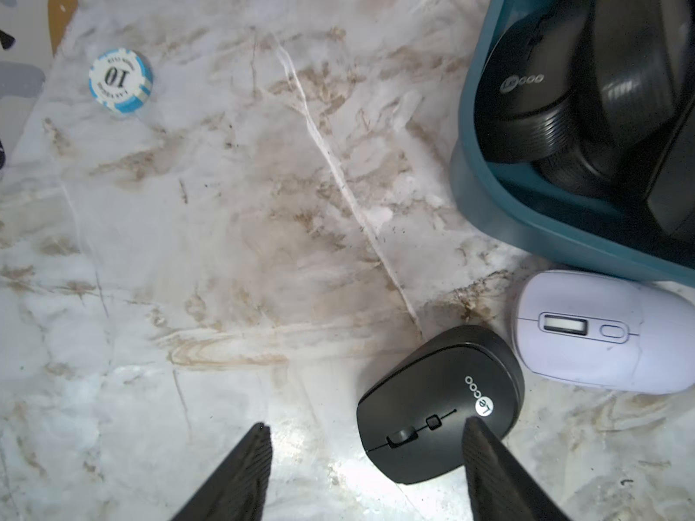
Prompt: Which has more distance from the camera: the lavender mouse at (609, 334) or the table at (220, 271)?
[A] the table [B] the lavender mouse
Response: [A] the table

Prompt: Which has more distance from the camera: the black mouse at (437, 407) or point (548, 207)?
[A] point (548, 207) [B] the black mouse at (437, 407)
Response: [A] point (548, 207)

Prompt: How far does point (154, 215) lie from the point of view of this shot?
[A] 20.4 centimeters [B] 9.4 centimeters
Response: [A] 20.4 centimeters

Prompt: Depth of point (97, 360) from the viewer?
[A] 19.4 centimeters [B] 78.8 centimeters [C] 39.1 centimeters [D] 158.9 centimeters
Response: [A] 19.4 centimeters

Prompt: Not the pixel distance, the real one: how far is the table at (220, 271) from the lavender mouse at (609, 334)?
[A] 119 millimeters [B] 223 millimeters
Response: [B] 223 millimeters

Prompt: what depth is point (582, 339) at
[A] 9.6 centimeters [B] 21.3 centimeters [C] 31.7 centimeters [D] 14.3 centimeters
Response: [D] 14.3 centimeters

